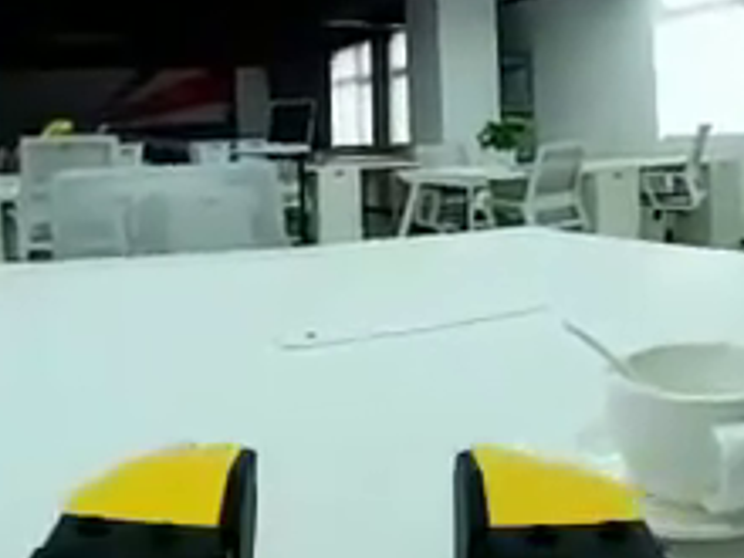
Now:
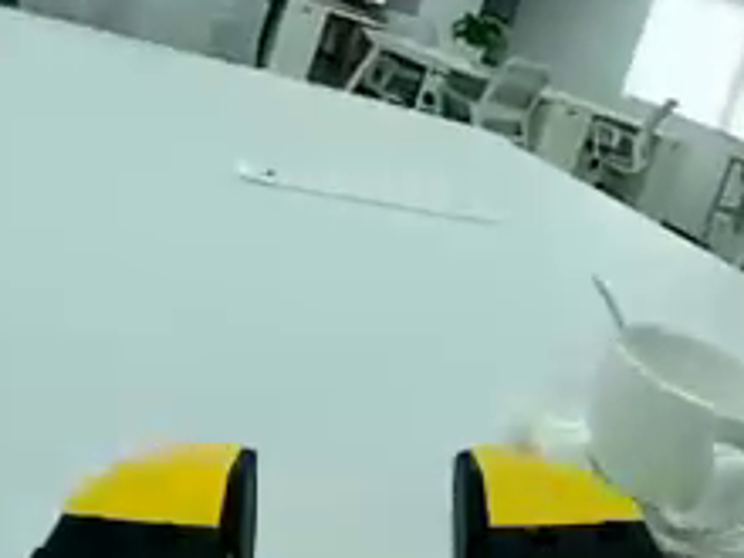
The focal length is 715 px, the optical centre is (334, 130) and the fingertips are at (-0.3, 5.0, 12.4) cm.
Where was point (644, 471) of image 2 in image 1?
[670, 475]
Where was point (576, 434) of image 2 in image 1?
[615, 466]
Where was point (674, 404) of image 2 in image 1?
[674, 408]
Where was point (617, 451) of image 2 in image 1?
[645, 467]
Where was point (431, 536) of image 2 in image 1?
[437, 553]
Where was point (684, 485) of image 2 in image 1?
[705, 475]
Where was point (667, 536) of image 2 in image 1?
[703, 522]
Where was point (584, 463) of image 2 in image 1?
[616, 487]
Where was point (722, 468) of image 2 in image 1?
[729, 449]
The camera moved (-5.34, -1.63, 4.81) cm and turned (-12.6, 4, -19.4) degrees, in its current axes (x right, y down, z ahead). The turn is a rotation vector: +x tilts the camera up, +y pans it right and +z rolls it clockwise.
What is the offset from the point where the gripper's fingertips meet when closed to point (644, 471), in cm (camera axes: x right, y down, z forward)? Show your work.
In image 1: (670, 475)
Lens distortion: too large to triangulate
Estimated depth ≈ 26.6 cm
Right of the camera ≈ 13.6 cm
Down from the camera ≈ 14.9 cm
Offset = (right, down, depth) − fingertips = (13.6, 14.9, 26.6) − (-0.3, 5.0, 12.4) = (13.9, 9.9, 14.2) cm
Would closing now pinch that exact spot? no
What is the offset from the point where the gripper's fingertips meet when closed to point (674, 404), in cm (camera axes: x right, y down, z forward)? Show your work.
In image 1: (674, 408)
Lens distortion: too large to triangulate
Estimated depth ≈ 25.6 cm
Right of the camera ≈ 14.1 cm
Down from the camera ≈ 11.3 cm
Offset = (right, down, depth) − fingertips = (14.1, 11.3, 25.6) − (-0.3, 5.0, 12.4) = (14.4, 6.3, 13.2) cm
Would closing now pinch that exact spot? no
